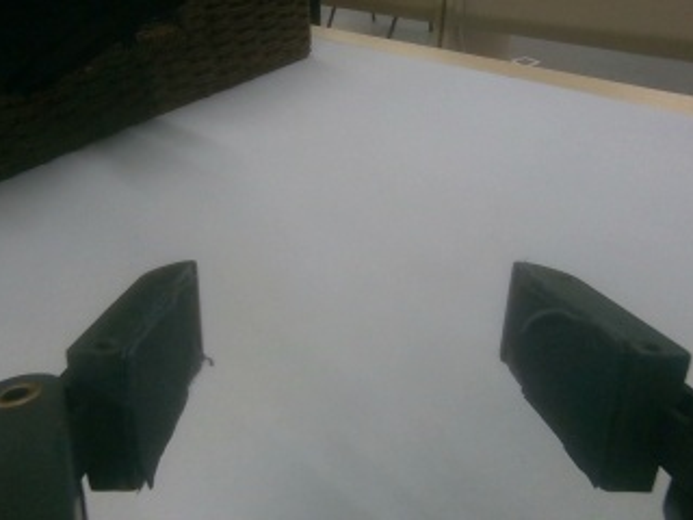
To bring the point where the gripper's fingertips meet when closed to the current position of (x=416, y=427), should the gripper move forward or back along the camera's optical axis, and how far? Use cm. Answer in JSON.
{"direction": "forward", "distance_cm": 6.9}

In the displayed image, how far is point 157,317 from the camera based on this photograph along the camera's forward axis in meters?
0.075

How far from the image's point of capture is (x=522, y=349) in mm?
91

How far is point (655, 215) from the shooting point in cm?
26.4

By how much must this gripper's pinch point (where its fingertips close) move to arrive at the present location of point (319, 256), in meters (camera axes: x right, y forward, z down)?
(-0.016, 0.154, -0.008)

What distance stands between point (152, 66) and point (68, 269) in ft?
0.607

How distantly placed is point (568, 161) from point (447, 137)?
8.7 cm

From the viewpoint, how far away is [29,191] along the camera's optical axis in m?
0.345

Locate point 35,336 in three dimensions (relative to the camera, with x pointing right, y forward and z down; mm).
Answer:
(-154, 222, 38)

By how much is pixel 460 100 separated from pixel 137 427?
400mm

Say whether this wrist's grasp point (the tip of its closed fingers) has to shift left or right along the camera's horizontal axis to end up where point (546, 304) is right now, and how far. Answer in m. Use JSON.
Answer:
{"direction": "right", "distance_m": 0.035}

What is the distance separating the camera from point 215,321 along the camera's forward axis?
0.771 feet

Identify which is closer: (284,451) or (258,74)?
(284,451)

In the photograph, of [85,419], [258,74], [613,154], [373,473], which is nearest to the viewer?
[85,419]

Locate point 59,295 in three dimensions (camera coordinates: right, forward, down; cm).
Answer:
(-15.7, 24.5, 2.0)

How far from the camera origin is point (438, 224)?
0.915 feet

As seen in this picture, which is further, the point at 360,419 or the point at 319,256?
the point at 319,256

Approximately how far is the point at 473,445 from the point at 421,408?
23mm

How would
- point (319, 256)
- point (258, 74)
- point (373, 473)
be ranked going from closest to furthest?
point (373, 473)
point (319, 256)
point (258, 74)

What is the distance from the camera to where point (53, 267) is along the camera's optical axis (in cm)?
26.9

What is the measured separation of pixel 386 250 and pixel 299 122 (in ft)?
0.670

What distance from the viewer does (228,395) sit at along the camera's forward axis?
7.86 inches

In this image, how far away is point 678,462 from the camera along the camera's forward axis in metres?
0.068

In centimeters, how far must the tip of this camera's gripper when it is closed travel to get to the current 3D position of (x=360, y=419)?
9.3

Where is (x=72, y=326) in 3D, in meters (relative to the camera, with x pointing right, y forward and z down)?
(-0.137, 0.225, 0.033)

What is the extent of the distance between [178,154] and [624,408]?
0.363 meters

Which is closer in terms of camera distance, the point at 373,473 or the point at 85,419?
the point at 85,419
